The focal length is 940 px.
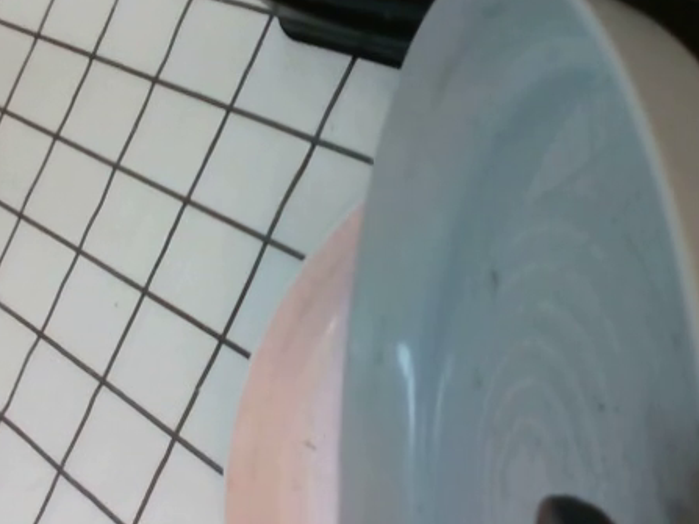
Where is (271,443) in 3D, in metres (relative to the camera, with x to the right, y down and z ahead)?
(-0.025, 0.059, 0.306)

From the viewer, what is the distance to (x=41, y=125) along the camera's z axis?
0.474 m

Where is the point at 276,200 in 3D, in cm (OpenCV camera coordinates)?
(-2.9, -2.4, 37.1)

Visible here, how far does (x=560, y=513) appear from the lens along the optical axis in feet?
0.352

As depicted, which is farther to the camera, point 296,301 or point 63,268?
point 63,268

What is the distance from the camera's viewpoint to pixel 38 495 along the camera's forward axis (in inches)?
16.01

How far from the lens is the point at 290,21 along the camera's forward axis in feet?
1.251

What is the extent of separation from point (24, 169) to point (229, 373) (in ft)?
0.611

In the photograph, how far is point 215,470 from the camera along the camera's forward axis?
34.7 cm

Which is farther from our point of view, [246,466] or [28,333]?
[28,333]

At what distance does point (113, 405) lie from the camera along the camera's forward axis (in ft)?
1.290

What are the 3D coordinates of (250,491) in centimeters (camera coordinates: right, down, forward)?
(-3.2, 7.5, 30.2)

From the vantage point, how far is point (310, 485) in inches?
11.72

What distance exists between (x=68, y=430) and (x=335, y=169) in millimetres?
168

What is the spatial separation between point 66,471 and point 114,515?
0.039m

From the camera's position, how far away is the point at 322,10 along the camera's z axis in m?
0.351

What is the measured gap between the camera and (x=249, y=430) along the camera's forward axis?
30.8 centimetres

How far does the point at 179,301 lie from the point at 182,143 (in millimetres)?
72

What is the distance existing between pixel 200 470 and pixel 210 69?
0.173m

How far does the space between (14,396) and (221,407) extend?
133mm

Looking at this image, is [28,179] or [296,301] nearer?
[296,301]
